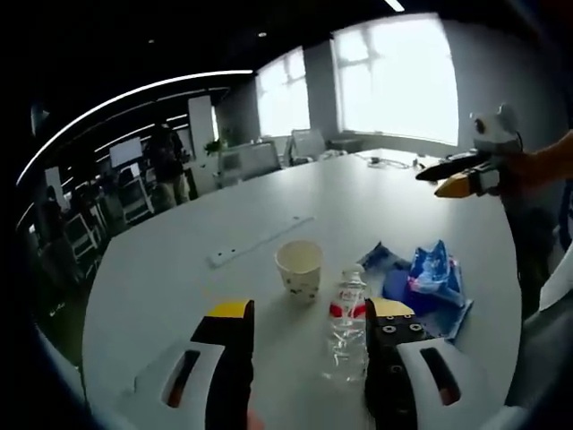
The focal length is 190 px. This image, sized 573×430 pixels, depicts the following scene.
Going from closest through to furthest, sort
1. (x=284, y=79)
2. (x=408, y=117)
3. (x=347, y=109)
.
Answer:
(x=408, y=117) → (x=347, y=109) → (x=284, y=79)

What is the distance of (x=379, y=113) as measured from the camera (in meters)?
2.07

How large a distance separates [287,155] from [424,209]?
2164 mm

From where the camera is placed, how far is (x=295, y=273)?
0.23 m

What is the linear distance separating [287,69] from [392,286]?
396.4cm

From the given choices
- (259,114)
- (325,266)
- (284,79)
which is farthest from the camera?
(259,114)

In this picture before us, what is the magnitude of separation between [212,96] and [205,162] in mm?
3604

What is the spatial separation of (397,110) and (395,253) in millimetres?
2293

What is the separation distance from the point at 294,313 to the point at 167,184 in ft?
8.42

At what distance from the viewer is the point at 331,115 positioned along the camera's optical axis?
2.55m

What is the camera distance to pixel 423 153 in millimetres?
1829

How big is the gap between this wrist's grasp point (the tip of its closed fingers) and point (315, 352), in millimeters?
139

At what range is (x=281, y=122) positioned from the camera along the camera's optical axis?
351.6cm

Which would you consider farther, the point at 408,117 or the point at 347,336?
the point at 408,117

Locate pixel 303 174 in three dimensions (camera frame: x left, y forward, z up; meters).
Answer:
(0.012, 0.971, 0.243)

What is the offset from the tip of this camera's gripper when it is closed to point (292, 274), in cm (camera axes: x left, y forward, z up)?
(1.4, 10.7, -1.7)

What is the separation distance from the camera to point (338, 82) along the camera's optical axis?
7.314 ft

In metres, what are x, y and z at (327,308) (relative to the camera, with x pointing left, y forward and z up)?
(-0.033, 0.262, -0.131)

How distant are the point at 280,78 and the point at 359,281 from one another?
4.08m

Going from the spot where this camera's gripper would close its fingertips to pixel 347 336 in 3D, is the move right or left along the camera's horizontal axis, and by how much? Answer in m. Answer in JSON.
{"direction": "right", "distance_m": 0.049}

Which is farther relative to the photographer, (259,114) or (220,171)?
(259,114)

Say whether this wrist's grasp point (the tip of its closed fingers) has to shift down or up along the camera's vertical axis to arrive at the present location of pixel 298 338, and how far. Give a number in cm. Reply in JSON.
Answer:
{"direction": "down", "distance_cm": 10.7}

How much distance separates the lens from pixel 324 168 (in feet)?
3.45

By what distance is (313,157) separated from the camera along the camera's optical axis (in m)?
2.08

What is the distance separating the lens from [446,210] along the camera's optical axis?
494mm

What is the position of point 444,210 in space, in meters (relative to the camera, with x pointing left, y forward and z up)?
(-0.451, 0.496, 0.035)

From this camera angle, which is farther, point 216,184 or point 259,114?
point 259,114
